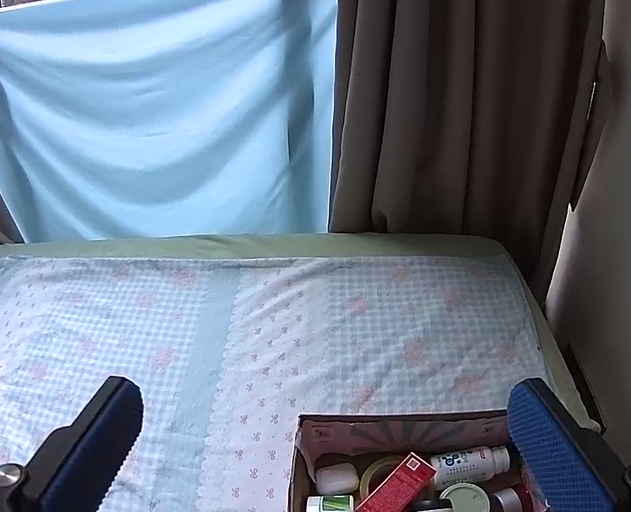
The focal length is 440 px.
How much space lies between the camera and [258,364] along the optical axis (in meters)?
0.705

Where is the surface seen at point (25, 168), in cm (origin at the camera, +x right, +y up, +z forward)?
(-91.7, 27.6, 112.5)

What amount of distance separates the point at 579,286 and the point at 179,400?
2.839 feet

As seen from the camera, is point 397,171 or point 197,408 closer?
point 197,408

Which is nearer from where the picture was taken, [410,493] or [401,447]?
[410,493]

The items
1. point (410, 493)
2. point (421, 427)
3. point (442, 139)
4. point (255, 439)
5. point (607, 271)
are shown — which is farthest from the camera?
point (442, 139)

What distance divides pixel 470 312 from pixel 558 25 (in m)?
0.600

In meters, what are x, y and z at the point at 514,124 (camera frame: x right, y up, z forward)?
(0.436, 0.290, 0.849)

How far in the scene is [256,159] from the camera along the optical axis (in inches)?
44.41

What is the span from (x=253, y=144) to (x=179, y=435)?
75.8 cm

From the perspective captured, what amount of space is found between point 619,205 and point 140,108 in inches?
45.17

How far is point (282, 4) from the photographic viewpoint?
89.2 cm

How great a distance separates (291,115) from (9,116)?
2.845 ft

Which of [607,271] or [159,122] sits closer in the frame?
[607,271]

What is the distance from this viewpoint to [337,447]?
1.801 feet

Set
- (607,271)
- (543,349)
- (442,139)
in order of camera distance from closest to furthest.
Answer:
(543,349), (607,271), (442,139)

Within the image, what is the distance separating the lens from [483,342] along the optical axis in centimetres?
70.5

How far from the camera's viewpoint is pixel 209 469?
0.556 meters

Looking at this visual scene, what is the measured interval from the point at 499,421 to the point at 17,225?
151.3cm

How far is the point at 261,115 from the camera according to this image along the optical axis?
105.7 cm

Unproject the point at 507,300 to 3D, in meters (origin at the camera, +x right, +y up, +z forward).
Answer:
(0.371, -0.085, 0.776)

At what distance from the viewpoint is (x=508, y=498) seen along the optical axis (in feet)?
1.432

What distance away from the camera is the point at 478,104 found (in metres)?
0.829
